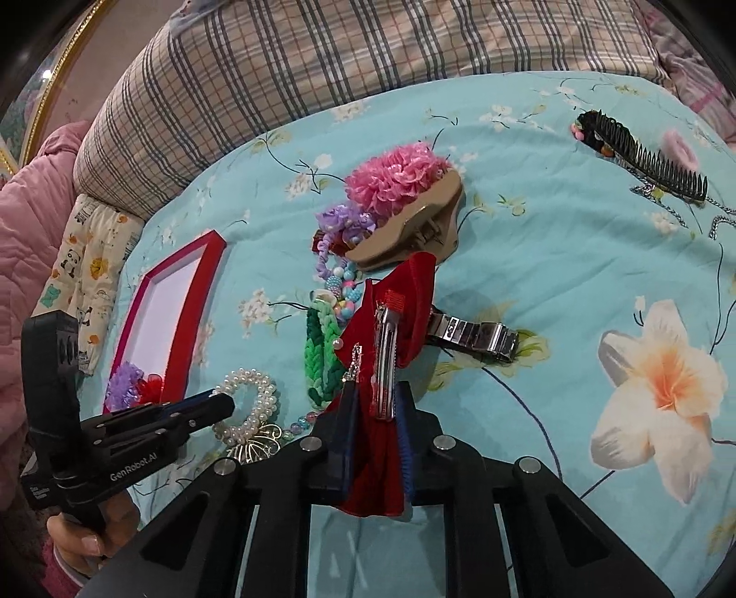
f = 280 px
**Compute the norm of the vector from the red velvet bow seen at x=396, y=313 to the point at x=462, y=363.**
5.2 centimetres.

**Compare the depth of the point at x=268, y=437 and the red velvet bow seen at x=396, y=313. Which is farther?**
The point at x=268, y=437.

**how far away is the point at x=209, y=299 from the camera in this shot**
29.5 centimetres.

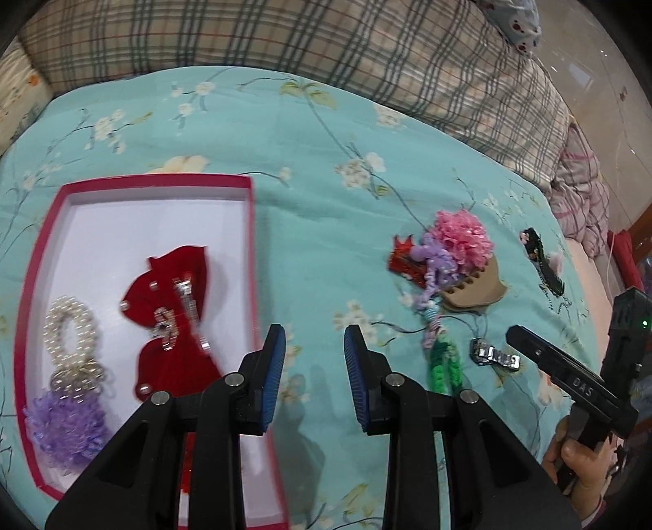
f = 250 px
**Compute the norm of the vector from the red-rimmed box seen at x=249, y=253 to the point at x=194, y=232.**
6.0 centimetres.

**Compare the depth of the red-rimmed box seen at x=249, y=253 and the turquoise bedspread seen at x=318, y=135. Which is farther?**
The turquoise bedspread.

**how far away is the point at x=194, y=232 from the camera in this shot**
20.0 centimetres.

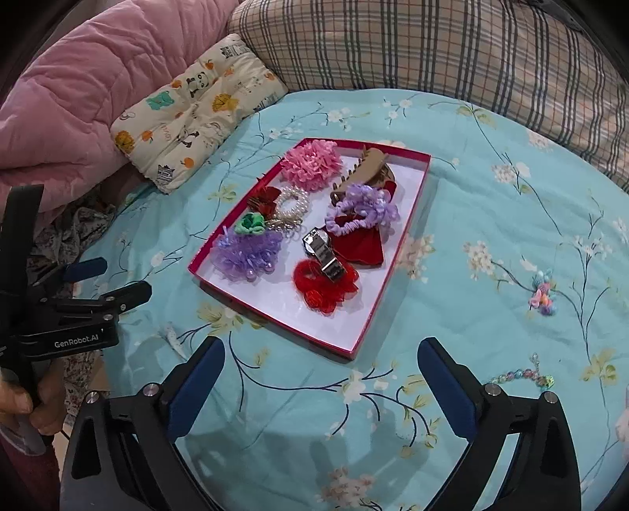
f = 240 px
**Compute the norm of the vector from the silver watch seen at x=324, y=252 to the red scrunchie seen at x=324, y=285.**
3.4 centimetres.

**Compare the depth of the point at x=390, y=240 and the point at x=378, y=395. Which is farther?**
The point at x=390, y=240.

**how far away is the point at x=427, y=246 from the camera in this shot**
24.1 centimetres.

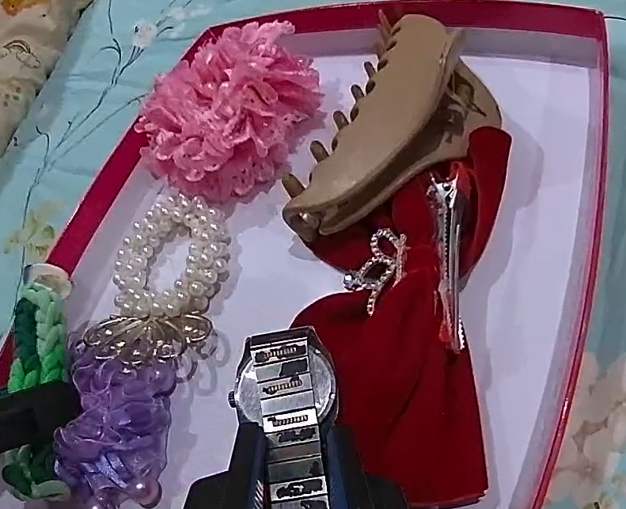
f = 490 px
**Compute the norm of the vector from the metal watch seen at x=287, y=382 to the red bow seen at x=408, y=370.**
3.3 centimetres.

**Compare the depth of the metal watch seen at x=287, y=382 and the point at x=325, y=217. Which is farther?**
The point at x=325, y=217.

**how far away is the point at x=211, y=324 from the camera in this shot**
18.0 centimetres.

